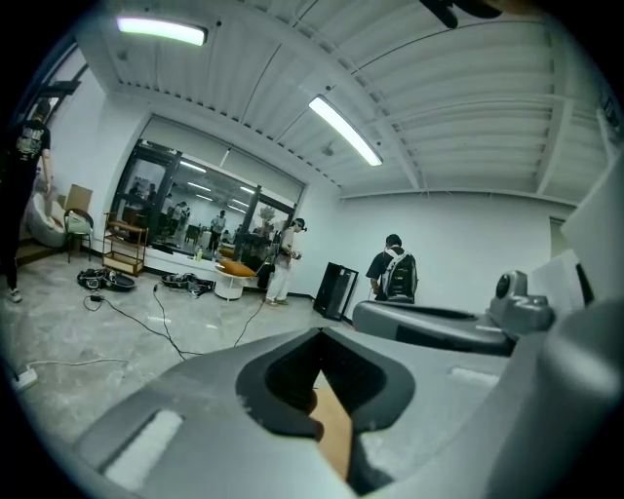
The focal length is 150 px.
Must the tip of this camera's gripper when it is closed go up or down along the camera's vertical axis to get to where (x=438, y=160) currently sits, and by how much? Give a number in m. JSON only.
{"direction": "up", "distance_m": 1.254}

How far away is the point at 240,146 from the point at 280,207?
138.5cm

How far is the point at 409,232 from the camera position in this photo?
6.856 feet

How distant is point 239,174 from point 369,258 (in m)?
2.81

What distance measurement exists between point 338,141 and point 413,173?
1.19 meters

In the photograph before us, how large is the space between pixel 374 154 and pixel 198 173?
272.5cm

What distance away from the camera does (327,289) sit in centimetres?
268.4

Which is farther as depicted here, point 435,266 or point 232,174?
point 232,174

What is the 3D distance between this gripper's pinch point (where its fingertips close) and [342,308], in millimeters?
2733

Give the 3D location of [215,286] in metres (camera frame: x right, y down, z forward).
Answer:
(-1.543, 0.553, 1.998)

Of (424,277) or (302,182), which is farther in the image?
(302,182)

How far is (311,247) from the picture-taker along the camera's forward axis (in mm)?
3236

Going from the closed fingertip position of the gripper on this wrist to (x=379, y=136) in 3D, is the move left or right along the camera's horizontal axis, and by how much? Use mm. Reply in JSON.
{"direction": "right", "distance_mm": 815}

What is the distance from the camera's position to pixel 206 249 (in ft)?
7.40

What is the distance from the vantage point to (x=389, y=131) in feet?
4.21

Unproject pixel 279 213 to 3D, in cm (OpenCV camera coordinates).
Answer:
(-74.8, -76.6, 295.8)

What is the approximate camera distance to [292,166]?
2.62 m

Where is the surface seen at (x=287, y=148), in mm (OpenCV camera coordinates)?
(-523, -1902, 2386)

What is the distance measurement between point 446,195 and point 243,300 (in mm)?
3552

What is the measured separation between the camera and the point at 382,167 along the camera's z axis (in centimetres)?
208.4

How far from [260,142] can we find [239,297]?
270.7 centimetres

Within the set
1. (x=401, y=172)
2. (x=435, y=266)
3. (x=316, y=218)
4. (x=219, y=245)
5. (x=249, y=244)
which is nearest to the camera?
(x=435, y=266)

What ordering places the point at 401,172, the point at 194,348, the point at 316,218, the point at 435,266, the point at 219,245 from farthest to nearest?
the point at 316,218
the point at 219,245
the point at 401,172
the point at 435,266
the point at 194,348

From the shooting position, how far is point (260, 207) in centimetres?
271.0

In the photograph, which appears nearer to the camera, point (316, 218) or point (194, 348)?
point (194, 348)

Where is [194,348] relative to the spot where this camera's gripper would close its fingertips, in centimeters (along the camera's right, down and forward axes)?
(-101.6, 76.6, 77.1)

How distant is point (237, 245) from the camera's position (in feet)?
8.49
